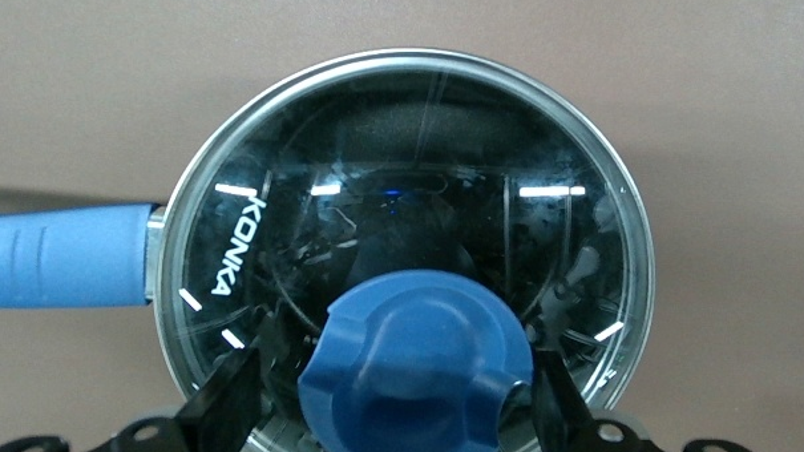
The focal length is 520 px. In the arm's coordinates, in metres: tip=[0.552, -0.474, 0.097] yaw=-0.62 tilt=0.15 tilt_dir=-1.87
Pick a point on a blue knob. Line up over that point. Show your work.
Blue knob: pixel (413, 370)
Where the gripper would land: (397, 364)
Offset right in the picture ≈ 0.005 m
Offset up in the picture ≈ 0.017 m
Picture right, in the arm's axes = (cos(yaw), sin(yaw)) = (cos(-0.62), sin(-0.62)) = (0.814, -0.581)
Picture up, in the arm's axes = (-sin(yaw), cos(yaw)) = (0.581, 0.814)
Move = offset right * picture right + offset up * picture up = 0.005 * (0.814, -0.581) + 0.017 * (0.581, 0.814) = (0.014, 0.011) m
New position = tip + move = (0.552, -0.474) + (0.014, 0.011) = (0.566, -0.463) m
Length of the move = sqrt(0.014^2 + 0.011^2) = 0.018 m
Lined up before moving (within 0.02 m)? 0.018 < 0.02, so yes
